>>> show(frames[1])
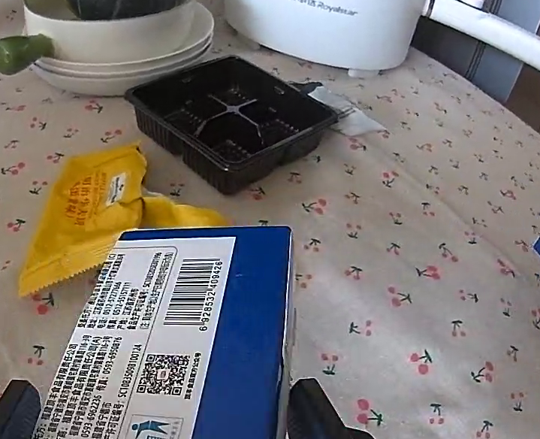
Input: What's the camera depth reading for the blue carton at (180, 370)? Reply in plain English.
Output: About 10.1 centimetres from the camera.
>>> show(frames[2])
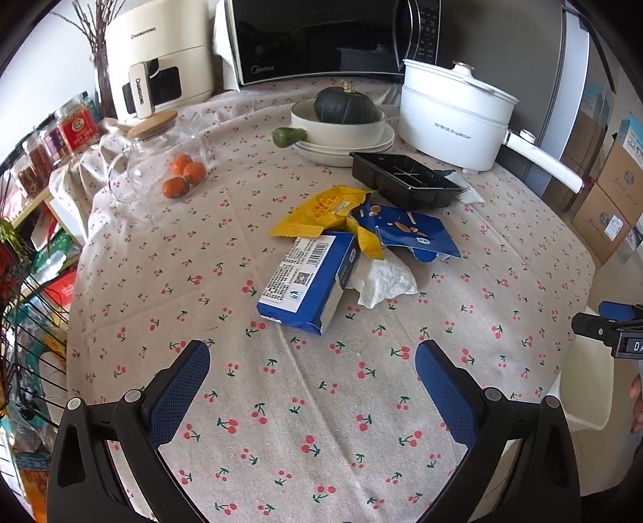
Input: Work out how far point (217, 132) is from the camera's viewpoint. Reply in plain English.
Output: That's 38.6 centimetres.
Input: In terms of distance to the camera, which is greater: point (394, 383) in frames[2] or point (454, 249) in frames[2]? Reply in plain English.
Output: Point (454, 249) in frames[2].
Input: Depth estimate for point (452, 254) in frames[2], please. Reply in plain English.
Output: 20.9 centimetres, roughly.
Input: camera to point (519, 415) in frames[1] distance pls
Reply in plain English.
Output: That's 22.4 centimetres.
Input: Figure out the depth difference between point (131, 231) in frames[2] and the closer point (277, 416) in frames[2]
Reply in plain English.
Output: Depth difference is 12.1 centimetres.
